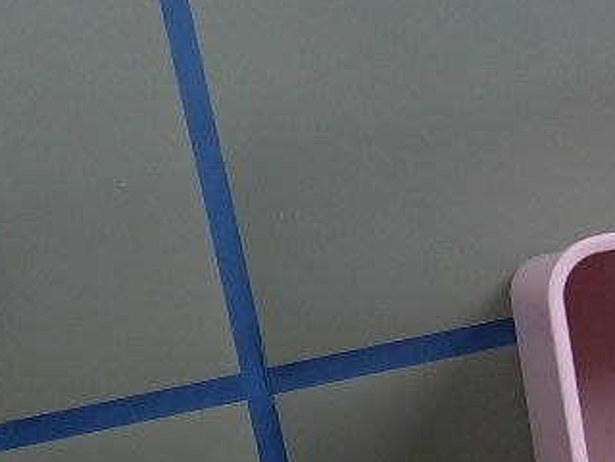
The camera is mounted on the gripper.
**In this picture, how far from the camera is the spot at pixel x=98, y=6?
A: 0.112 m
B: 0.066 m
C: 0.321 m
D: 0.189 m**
C: 0.321 m

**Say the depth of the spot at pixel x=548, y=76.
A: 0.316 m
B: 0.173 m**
A: 0.316 m

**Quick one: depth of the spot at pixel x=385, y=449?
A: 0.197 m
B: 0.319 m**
B: 0.319 m

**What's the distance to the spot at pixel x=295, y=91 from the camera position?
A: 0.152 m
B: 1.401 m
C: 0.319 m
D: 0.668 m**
C: 0.319 m

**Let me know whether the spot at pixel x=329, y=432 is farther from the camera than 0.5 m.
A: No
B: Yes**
A: No

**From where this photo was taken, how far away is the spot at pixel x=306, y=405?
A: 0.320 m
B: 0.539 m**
A: 0.320 m

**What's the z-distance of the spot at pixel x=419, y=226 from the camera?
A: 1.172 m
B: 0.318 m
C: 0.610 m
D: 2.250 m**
B: 0.318 m

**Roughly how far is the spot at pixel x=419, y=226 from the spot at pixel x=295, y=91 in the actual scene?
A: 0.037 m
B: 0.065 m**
B: 0.065 m

